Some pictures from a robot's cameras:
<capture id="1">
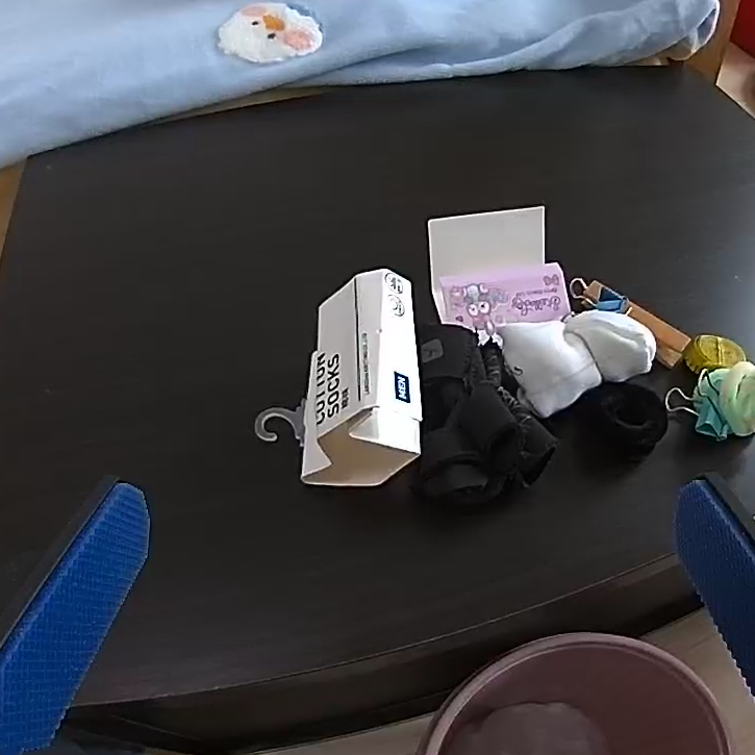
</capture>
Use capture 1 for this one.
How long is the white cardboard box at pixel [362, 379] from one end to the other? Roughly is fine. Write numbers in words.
nine centimetres
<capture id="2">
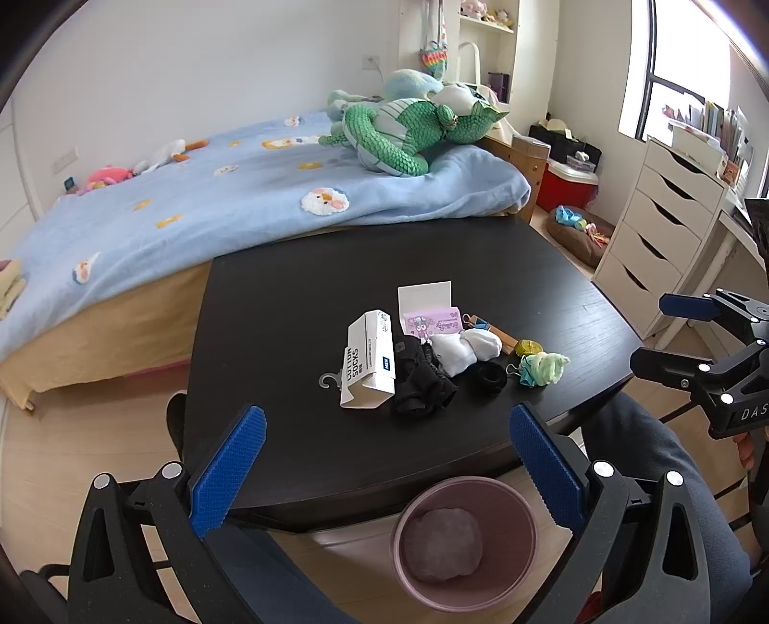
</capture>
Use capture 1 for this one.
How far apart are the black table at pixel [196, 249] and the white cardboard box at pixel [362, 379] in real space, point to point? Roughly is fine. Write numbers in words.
eighteen centimetres
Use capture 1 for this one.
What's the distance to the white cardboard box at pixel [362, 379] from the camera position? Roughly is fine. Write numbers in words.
twenty-three centimetres
